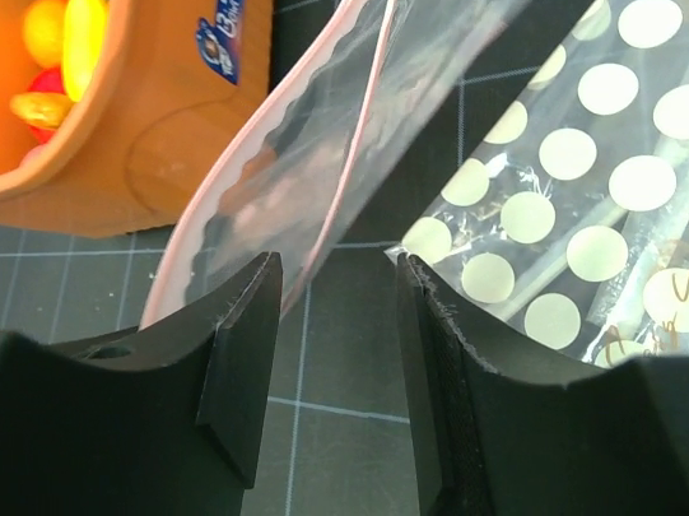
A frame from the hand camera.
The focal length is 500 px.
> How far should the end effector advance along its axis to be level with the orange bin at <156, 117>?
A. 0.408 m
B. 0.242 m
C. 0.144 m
C.
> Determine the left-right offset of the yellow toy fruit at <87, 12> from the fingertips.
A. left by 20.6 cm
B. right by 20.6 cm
A.
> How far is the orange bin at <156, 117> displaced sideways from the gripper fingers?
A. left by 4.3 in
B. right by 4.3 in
A.
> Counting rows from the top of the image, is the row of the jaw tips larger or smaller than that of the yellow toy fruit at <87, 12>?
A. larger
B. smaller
A.
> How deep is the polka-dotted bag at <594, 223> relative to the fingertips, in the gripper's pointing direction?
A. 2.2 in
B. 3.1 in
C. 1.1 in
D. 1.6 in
B.
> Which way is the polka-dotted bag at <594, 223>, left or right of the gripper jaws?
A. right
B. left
A.
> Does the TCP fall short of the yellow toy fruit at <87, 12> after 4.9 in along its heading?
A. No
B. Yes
B.
